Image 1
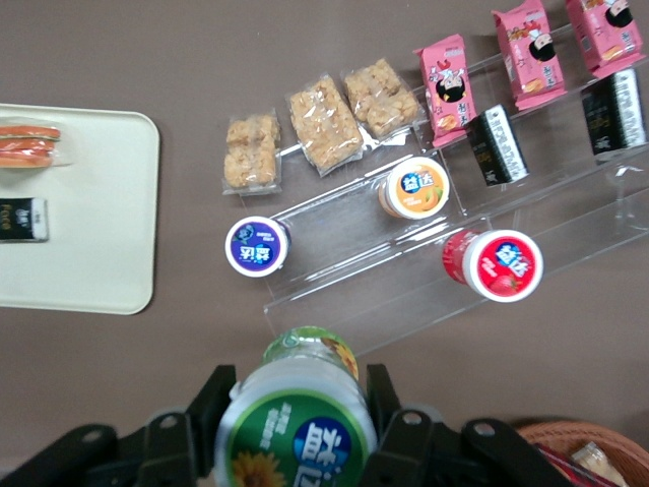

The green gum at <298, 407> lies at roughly 12.4 centimeters from the camera.
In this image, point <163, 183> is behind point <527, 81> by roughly 7.9 centimeters.
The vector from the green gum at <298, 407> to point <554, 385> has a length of 53.4 centimeters.
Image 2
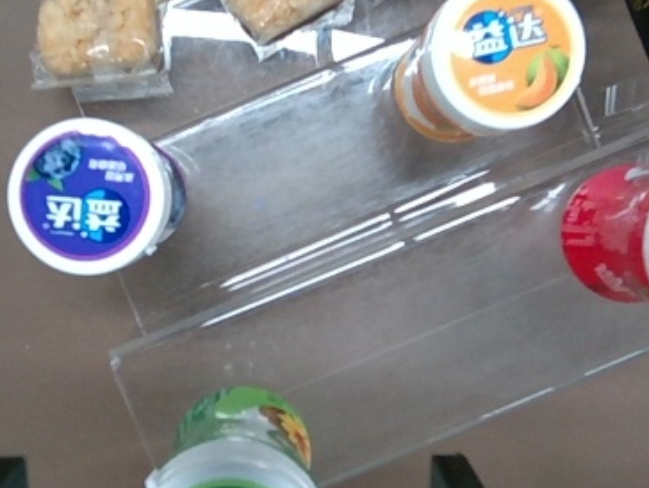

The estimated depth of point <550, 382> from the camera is 27.7 centimeters.
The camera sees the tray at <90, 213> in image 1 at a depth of 52.3 centimeters.
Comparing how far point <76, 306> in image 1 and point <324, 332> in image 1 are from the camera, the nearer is point <324, 332> in image 1.
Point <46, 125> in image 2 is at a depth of 39.7 centimeters.
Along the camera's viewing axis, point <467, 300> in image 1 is 51.9 centimeters out.
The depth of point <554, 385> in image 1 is 52.6 centimeters.
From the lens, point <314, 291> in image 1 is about 52.4 centimeters away.
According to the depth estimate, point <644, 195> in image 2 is 21.2 centimeters from the camera.
